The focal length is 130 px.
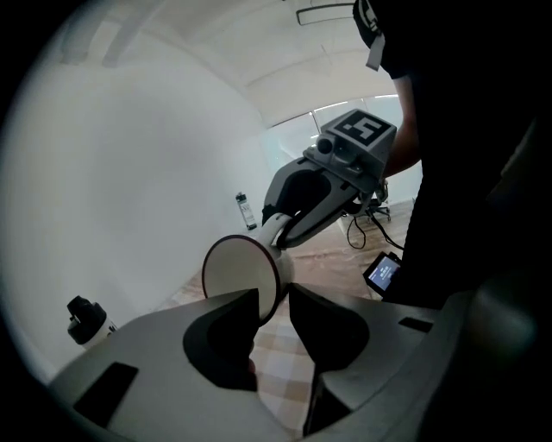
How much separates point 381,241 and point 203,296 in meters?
2.15

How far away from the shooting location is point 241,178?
3.547 feet

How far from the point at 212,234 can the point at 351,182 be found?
71.2cm

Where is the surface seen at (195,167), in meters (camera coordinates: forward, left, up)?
(0.636, 0.456, 0.298)

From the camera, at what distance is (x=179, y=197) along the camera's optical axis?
528mm

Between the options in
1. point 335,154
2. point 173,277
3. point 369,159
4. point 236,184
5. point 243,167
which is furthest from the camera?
point 243,167

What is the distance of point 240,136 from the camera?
1.18 m

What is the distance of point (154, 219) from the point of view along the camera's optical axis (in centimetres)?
40.3

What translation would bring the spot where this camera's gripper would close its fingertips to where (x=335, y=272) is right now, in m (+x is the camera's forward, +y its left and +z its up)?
(0.193, -0.143, -0.079)

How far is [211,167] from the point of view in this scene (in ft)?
2.49

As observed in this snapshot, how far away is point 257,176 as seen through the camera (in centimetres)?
136.9

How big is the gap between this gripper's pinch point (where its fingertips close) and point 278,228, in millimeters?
47

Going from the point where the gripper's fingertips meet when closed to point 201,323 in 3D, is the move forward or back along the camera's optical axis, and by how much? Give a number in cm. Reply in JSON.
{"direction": "back", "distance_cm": 6.5}

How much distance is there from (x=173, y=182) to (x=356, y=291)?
77.8 cm

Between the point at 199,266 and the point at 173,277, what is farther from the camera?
the point at 199,266

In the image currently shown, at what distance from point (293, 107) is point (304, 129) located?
0.49 m

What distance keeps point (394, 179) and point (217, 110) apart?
3111mm

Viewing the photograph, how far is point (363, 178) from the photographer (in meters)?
0.12

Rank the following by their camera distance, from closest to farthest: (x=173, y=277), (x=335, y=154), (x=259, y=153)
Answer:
(x=335, y=154)
(x=173, y=277)
(x=259, y=153)

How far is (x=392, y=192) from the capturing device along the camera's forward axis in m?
2.14

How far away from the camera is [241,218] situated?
0.96 metres

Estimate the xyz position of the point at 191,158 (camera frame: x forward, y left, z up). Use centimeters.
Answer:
(61.6, 47.4, 35.1)

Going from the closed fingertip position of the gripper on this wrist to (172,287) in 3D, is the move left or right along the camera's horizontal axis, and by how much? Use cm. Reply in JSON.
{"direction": "left", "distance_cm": 42.3}

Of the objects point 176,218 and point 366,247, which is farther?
point 366,247

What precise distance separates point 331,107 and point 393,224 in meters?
2.53

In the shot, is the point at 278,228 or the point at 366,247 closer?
the point at 278,228

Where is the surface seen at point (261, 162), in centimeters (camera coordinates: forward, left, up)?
(157.3, 18.5, 74.2)
